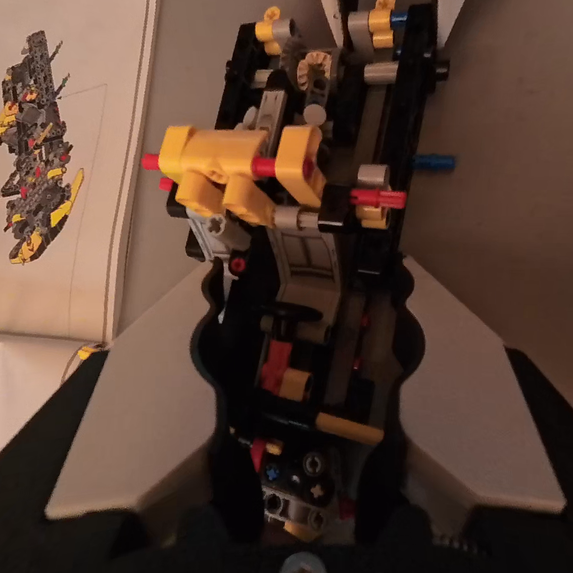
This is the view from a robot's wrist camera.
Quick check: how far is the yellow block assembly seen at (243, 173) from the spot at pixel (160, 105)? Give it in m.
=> 0.145 meters
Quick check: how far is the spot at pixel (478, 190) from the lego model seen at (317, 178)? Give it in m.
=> 0.070 meters
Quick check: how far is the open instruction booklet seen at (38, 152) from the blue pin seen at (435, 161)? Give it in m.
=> 0.239 meters
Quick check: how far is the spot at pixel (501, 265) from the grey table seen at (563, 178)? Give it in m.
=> 0.036 meters
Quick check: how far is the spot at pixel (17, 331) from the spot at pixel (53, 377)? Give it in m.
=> 0.059 meters
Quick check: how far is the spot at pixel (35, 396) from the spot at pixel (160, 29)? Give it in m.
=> 0.208 meters
